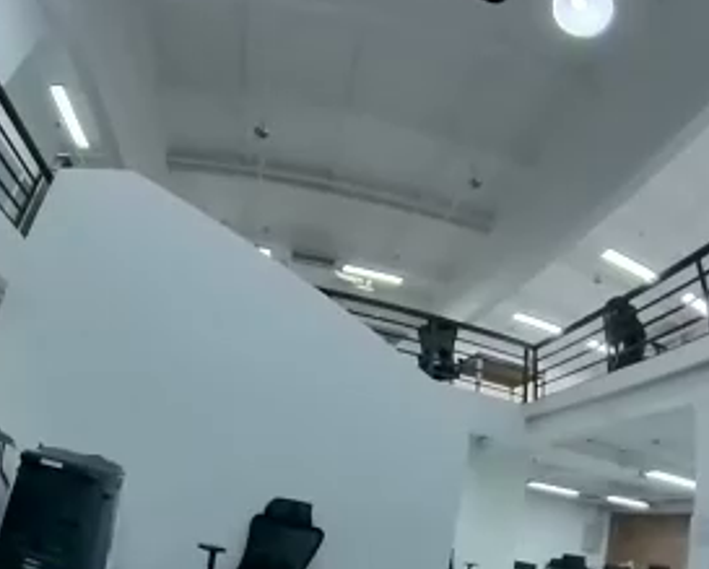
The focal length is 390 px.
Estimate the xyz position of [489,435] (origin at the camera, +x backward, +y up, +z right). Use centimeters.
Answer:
(-460.8, -167.7, 168.3)

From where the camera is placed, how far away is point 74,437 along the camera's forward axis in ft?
6.531

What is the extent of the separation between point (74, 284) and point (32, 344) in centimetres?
57.3

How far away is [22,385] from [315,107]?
191.98 inches

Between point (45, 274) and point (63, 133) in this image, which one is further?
point (63, 133)

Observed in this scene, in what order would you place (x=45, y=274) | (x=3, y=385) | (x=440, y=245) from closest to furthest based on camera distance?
(x=3, y=385), (x=45, y=274), (x=440, y=245)

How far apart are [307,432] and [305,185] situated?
467.4cm

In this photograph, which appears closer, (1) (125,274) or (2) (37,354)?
(2) (37,354)

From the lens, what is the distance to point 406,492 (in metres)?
2.547

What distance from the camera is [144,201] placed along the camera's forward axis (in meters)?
3.058

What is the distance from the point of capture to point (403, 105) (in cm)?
533.7

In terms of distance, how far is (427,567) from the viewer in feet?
7.680

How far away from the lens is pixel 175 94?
516.2 centimetres

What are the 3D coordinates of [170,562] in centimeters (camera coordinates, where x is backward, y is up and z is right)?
(-180.7, -169.5, -105.6)

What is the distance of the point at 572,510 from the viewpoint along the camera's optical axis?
739.6cm

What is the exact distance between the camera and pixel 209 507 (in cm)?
206.3

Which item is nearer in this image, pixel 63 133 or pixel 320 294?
pixel 320 294

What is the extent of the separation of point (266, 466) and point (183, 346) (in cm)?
102.6

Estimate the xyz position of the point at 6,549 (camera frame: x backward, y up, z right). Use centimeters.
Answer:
(-108.1, -122.0, -163.9)

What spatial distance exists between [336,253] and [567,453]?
5094mm

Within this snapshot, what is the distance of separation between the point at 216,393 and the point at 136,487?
2.772ft

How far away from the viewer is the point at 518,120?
5.327 meters

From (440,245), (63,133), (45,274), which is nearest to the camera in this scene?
(45,274)
